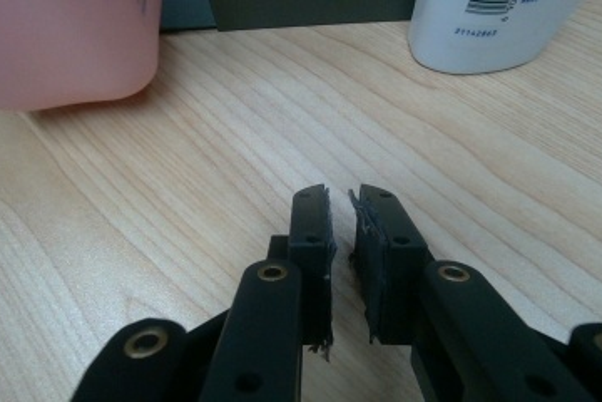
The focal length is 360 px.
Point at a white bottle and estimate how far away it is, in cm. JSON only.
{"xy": [474, 37], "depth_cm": 12.7}
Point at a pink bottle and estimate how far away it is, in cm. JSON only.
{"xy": [45, 54], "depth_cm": 11.3}
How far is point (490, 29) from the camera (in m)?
0.124
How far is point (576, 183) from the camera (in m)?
0.119
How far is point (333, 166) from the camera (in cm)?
12.6
